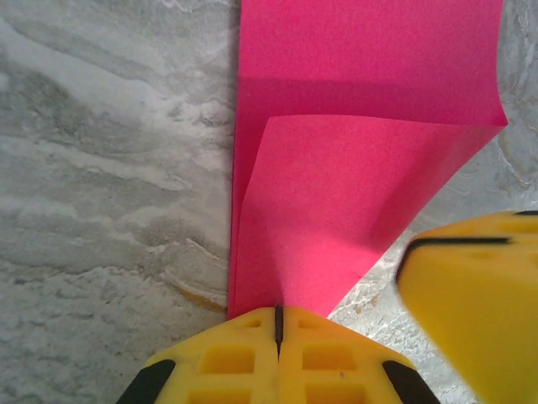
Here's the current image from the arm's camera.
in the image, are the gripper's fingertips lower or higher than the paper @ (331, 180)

Lower.

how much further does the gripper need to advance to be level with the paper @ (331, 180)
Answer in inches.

0.6 in.

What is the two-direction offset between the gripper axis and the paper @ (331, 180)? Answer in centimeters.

Right: 1.4 cm, up: 3.9 cm.

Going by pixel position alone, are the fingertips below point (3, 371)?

No.

